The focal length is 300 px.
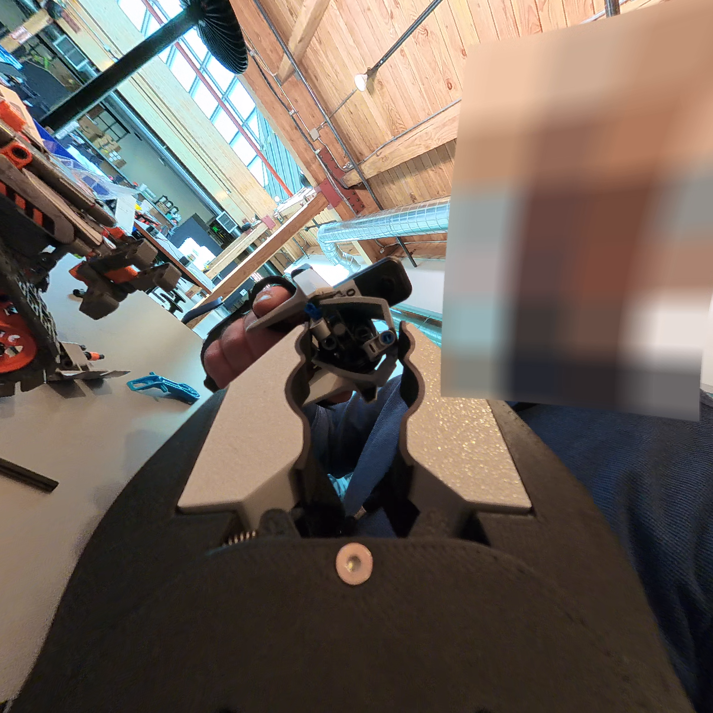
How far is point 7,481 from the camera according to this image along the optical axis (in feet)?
0.46

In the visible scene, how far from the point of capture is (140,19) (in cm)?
422.5

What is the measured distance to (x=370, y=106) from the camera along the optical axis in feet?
10.00

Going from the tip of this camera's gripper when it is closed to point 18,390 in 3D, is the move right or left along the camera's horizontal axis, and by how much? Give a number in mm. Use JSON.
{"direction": "left", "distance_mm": 208}

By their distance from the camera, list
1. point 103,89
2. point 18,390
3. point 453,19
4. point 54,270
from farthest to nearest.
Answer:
1. point 453,19
2. point 103,89
3. point 54,270
4. point 18,390

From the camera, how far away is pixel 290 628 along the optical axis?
0.139ft

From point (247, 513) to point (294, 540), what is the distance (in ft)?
0.05

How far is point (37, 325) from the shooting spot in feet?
0.52

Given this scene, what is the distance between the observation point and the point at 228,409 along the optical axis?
85mm

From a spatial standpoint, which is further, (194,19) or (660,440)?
(194,19)

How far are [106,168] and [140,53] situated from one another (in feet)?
17.12

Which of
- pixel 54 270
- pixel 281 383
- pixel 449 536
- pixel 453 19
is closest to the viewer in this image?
pixel 449 536

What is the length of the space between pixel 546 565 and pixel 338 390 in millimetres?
148

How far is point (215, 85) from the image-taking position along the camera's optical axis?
4569 mm

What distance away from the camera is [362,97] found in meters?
3.04

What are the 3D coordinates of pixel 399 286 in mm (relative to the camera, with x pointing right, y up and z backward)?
(41, 67, -287)

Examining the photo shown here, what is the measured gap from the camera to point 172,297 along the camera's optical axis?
313.8 centimetres

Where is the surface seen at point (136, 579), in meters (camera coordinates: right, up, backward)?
(-0.037, -0.038, -0.051)

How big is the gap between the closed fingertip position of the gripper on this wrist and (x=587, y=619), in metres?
0.12

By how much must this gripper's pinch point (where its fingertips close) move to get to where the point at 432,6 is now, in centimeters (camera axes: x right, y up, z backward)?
(50.4, 230.8, -183.4)

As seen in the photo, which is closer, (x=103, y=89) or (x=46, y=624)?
(x=46, y=624)

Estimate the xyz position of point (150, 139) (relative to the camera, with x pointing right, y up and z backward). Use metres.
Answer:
(-3.329, 3.509, -4.845)

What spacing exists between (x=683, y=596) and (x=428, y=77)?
128.39 inches

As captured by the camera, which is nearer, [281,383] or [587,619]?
[587,619]

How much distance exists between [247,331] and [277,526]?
0.17m

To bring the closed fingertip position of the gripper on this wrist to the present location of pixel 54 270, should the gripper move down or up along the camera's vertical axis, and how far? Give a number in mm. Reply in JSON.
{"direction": "up", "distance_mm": 86}

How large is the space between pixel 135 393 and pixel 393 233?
9.809ft
